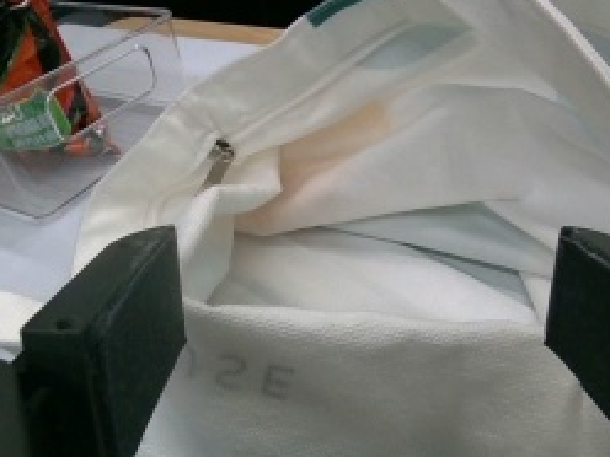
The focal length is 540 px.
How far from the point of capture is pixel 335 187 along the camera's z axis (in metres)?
0.26

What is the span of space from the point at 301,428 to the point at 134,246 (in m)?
0.06

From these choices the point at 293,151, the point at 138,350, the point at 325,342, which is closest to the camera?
the point at 138,350

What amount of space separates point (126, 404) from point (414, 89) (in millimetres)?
204

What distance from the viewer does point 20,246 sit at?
0.32 m

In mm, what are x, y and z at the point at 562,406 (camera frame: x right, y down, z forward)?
(59, 41, 118)

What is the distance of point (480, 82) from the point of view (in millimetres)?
230

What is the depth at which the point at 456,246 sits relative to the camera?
0.25 meters

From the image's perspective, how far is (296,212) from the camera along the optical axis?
0.27 metres

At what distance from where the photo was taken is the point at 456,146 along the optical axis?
0.786 ft

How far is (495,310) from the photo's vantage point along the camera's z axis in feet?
0.73

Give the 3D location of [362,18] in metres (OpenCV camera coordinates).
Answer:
(0.025, -0.090, 0.229)

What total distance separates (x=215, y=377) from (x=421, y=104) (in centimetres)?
16.8

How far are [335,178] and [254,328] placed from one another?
156 millimetres

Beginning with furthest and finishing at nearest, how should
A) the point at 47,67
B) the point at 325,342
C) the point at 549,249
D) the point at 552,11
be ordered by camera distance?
the point at 47,67 → the point at 549,249 → the point at 552,11 → the point at 325,342

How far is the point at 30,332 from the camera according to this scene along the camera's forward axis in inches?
2.60

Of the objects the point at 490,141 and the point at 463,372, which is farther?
the point at 490,141

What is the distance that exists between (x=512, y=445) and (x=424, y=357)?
1.26 inches

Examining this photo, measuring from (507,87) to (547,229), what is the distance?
2.57 inches

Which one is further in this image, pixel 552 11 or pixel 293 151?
pixel 293 151

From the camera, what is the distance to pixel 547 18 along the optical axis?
0.15m

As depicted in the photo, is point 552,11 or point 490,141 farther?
point 490,141

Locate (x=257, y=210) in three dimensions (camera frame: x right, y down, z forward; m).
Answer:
(-0.024, -0.009, 0.277)
